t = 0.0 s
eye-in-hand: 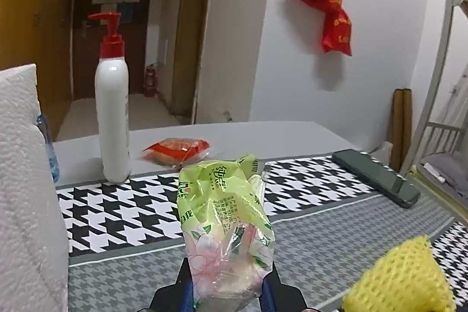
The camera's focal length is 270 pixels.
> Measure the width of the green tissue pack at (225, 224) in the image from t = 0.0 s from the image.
38 millimeters
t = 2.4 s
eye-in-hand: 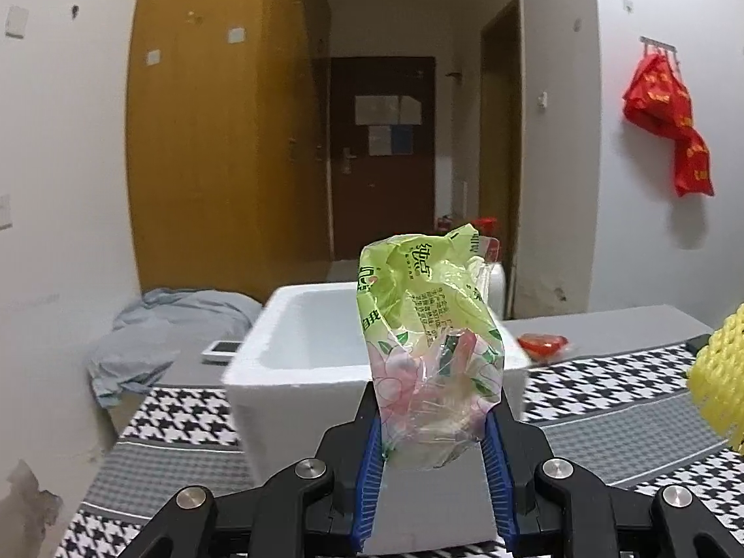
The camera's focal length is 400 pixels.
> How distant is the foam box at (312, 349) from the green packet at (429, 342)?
268 millimeters
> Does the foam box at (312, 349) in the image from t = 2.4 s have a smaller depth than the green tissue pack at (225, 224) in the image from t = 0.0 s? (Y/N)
N
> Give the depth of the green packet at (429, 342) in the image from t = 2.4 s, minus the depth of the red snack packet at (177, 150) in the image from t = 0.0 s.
-235 millimeters
